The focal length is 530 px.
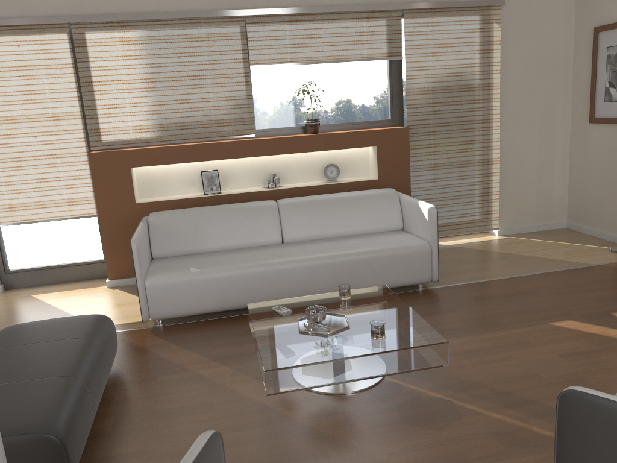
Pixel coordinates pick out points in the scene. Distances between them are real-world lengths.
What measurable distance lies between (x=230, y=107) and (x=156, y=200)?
41.8 inches

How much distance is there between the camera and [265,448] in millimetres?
2353

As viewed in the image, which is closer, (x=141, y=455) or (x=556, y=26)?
(x=141, y=455)

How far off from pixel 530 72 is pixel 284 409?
169 inches

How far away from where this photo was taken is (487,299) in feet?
12.7

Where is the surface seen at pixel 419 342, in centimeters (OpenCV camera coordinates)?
(54, 54, 260)

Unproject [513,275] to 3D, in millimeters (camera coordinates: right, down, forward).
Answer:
(1670, 357, 4362)

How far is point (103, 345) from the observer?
2.90 m

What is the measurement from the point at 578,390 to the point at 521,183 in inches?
176

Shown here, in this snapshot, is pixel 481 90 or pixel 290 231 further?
pixel 481 90

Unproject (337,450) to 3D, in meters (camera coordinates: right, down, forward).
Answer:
(0.12, 0.94, 2.31)

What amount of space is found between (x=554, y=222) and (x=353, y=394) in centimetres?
393

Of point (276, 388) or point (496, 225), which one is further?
point (496, 225)

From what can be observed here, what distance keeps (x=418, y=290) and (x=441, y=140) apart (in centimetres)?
179

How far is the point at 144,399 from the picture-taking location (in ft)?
9.32

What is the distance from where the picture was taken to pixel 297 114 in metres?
5.18

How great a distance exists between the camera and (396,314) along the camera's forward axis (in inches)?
116

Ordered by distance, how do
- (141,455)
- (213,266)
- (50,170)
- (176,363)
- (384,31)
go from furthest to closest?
(384,31), (50,170), (213,266), (176,363), (141,455)

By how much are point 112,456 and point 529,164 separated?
4751 mm

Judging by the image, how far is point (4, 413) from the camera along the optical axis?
7.00ft

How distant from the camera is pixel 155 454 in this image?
237cm

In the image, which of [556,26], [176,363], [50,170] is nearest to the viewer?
[176,363]

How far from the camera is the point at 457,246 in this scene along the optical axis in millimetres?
5323
